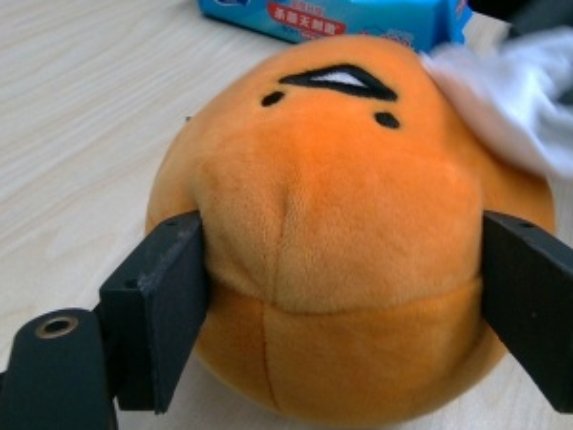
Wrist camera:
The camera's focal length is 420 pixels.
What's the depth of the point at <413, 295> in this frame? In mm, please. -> 76mm
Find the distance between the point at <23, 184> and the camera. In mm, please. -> 202mm
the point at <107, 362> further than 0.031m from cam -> Yes
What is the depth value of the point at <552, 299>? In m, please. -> 0.067m
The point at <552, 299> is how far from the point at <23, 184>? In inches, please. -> 8.6in
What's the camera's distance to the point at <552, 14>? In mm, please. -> 103mm
